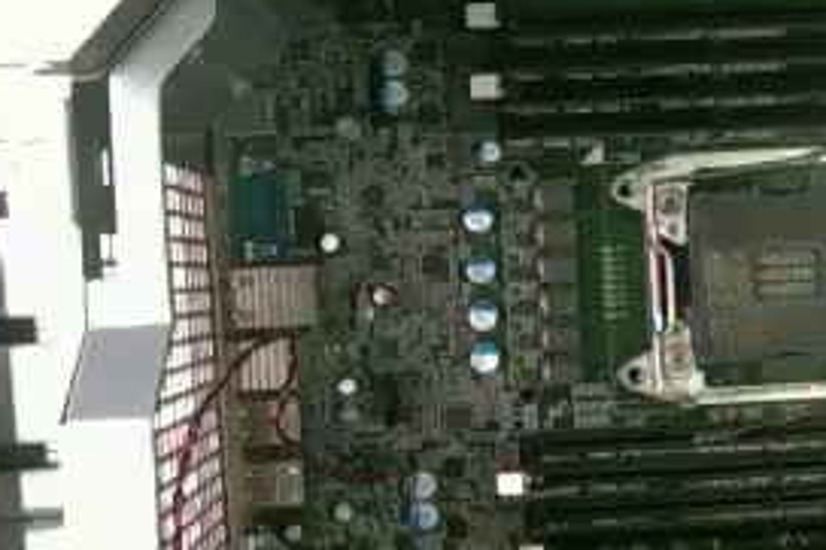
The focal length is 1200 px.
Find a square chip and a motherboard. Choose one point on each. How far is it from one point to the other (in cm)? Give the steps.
Square chip: pixel (781, 244), depth: about 35.8 cm
Motherboard: pixel (763, 335), depth: about 35.9 cm
Offset in the image plane: about 2.8 cm
Depth offset = 35.9 - 35.8 = 0.1 cm
Total distance = sqrt(offset in the image plane^2 + depth offset^2) = sqrt(2.8^2 + 0.1^2) = 2.8 cm
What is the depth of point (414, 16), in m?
0.351
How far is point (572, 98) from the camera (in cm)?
35.4
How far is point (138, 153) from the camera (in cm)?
22.1
